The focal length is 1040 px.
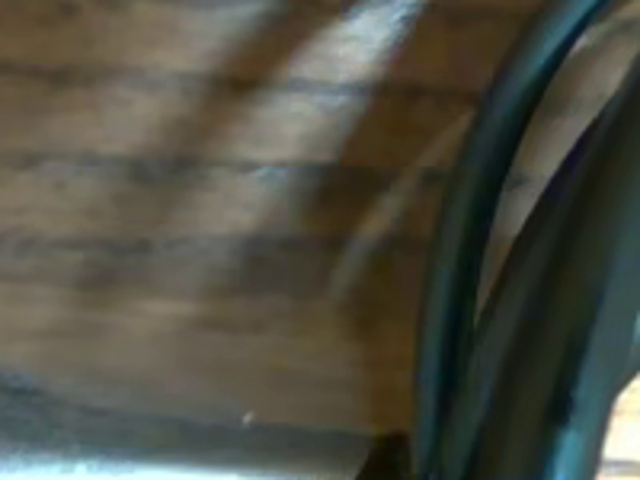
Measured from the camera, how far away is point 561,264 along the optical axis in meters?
0.072

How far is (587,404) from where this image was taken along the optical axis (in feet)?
0.229

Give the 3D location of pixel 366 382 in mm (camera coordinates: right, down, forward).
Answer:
(5, 13, 97)

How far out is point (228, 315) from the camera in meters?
0.091

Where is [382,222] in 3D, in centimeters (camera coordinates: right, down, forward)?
(0.6, -0.2, 9.0)

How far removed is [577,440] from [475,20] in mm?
34

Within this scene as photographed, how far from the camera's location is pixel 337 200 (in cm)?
8.8

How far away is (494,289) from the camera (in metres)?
0.084

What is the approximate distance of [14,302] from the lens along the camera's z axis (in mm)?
88

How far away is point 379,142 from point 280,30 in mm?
13

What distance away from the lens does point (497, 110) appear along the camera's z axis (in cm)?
8.4

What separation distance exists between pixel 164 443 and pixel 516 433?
37 mm

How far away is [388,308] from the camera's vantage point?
0.308 ft

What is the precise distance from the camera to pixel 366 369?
9.6 centimetres

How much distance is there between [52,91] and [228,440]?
3.5cm

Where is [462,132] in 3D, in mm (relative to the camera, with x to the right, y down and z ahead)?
(12, -9, 87)

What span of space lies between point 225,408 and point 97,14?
3.6 cm

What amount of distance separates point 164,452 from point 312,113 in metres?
0.033
